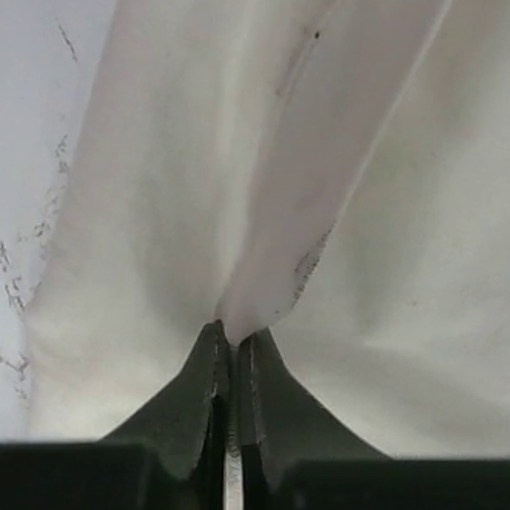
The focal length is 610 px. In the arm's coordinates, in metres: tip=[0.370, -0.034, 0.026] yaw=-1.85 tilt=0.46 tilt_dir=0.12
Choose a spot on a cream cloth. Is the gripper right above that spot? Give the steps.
Cream cloth: pixel (273, 238)
Going straight down, the gripper lands at: (246, 309)
Gap right in the image ≈ 0.008 m
Gap up in the image ≈ 0.024 m
Image right, in the arm's axes = (cos(yaw), sin(yaw)) = (cos(-1.85), sin(-1.85)) = (-0.276, -0.961)
Image up, in the arm's axes = (-sin(yaw), cos(yaw)) = (0.961, -0.276)
Move = gap right × image right + gap up × image up = 0.008 × (-0.276, -0.961) + 0.024 × (0.961, -0.276) = (0.021, -0.014) m
Goal = tip + move = (0.370, -0.034) + (0.021, -0.014) = (0.391, -0.048) m
Length of the move = √(0.021² + (-0.014)²) = 0.025 m
Lined up (within 0.02 m)? 0.025 ≥ 0.02, so no
